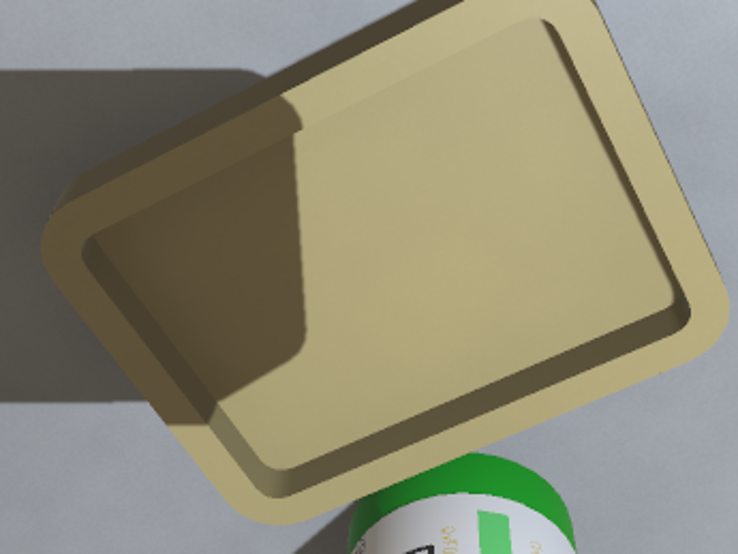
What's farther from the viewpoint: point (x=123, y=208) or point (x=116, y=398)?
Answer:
Point (x=116, y=398).
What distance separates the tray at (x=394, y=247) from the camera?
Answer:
Roughly 268 mm.
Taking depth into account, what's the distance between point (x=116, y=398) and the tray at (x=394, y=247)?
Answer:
Roughly 75 mm.
